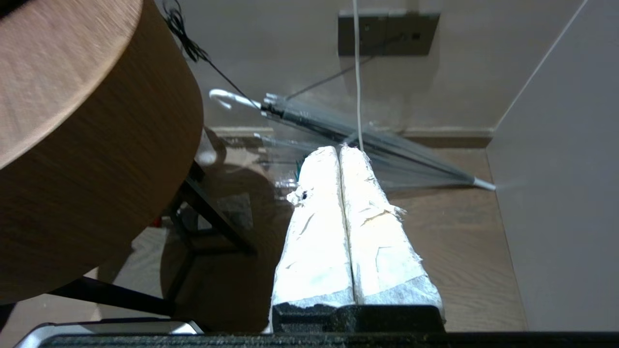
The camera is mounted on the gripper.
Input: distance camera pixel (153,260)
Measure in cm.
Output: 76.6 cm
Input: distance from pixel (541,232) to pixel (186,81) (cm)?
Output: 66.8 cm
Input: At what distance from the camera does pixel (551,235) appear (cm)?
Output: 56.1 cm
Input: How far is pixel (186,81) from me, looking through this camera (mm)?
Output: 372 mm
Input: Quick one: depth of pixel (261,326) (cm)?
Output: 69.1 cm
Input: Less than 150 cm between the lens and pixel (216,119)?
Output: yep
